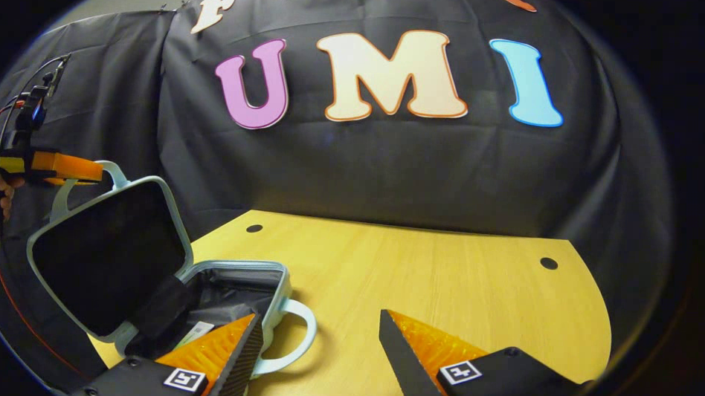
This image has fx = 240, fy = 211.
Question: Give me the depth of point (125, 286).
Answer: I'd estimate 9.1 inches.

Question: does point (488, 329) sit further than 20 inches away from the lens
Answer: No

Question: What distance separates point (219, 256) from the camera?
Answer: Depth: 21.6 inches.

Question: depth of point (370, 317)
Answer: The depth is 14.4 inches.

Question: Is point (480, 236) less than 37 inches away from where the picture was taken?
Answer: Yes

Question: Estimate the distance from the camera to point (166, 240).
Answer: Maybe 13.5 inches.

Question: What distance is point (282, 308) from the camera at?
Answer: It's 13.0 inches away.

